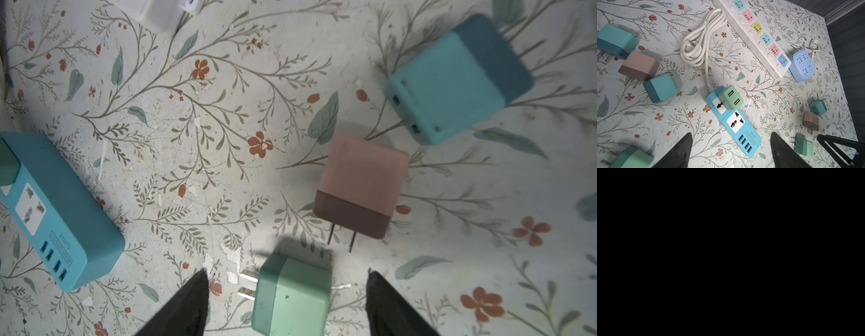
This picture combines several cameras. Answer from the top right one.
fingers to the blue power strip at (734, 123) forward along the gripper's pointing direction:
9.0 centimetres
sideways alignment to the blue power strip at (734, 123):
1.0 centimetres to the right
